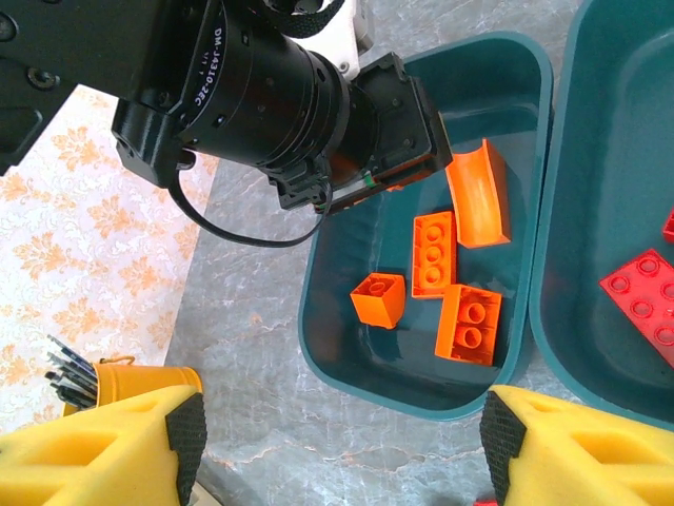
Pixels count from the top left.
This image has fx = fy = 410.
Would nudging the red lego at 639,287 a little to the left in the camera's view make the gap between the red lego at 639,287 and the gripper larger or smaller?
Smaller.

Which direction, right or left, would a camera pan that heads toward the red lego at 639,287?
Right.

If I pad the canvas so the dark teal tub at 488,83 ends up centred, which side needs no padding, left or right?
Left.

